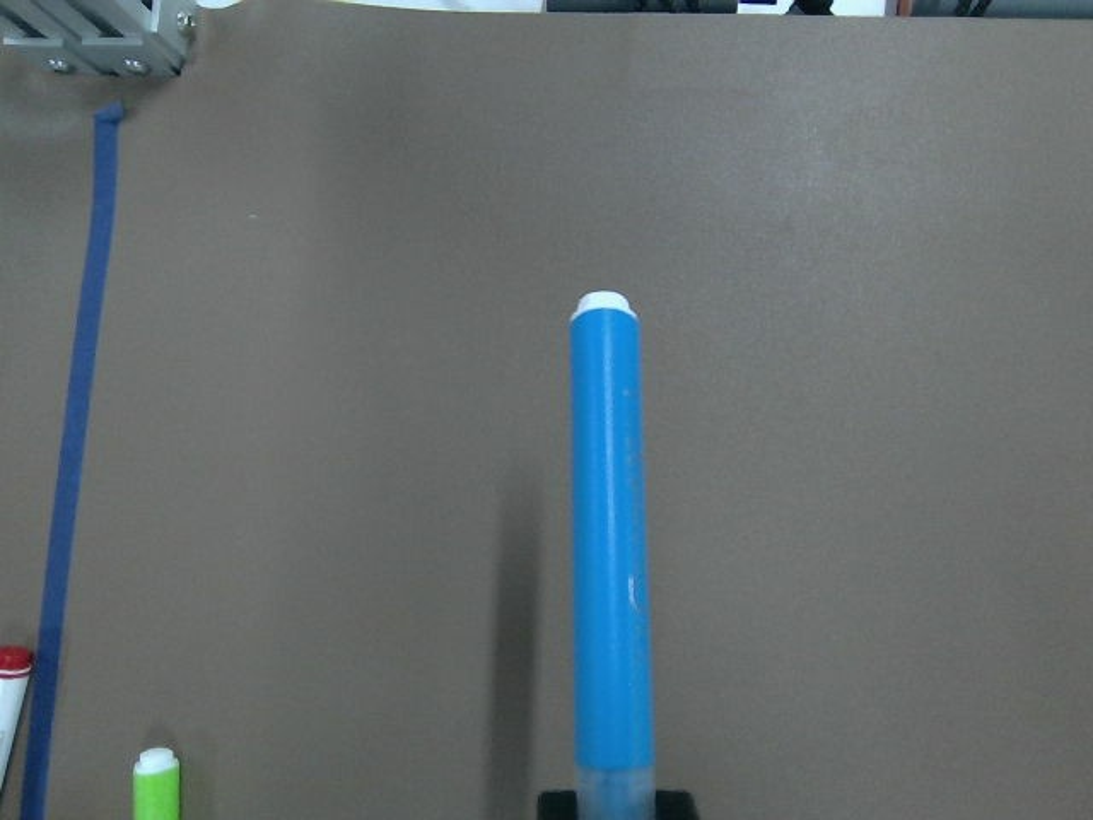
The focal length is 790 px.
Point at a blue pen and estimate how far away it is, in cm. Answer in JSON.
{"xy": [617, 790], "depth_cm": 14.0}
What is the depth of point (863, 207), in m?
0.291
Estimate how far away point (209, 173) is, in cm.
32.1
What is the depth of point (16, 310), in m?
0.325
